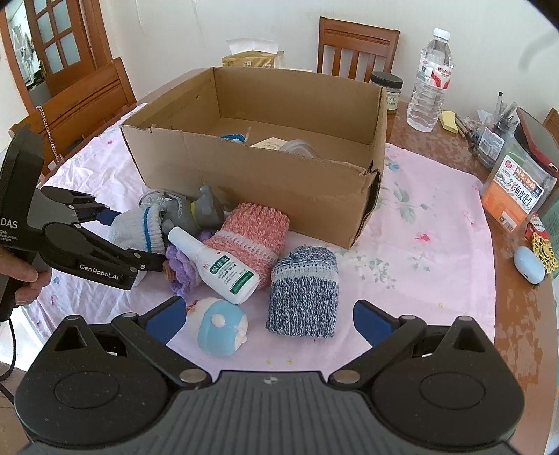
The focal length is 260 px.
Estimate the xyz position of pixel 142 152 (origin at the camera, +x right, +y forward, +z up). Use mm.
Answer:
(-152, 270, 104)

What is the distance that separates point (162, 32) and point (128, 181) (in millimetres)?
1624

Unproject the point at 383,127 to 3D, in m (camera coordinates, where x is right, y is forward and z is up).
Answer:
(0.110, 0.221, 0.109)

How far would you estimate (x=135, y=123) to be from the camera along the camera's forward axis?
27.1cm

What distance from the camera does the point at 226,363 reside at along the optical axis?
20.0 centimetres

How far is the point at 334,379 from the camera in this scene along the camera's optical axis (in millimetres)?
55

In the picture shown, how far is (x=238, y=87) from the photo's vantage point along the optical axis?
38.2 cm

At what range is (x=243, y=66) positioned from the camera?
51.0cm

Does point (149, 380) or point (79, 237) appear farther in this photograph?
point (79, 237)

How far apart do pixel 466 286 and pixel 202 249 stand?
10.96 inches

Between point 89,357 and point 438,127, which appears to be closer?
point 89,357

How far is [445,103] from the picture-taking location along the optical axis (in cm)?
94.2

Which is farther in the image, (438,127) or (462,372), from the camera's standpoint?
(438,127)

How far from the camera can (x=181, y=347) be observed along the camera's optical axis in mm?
208

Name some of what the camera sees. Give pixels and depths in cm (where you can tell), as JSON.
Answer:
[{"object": "blue-white plush ball", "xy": [221, 325], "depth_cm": 17.9}, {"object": "dark jar", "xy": [387, 84]}, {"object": "snack tub", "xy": [516, 189]}, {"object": "water bottle", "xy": [431, 81]}, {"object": "box", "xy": [244, 168], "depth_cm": 22.7}, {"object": "blue-grey knitted roll", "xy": [304, 290], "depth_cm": 20.0}]

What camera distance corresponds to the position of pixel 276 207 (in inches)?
10.03

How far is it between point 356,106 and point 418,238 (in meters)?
0.210

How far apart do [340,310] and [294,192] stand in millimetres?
114
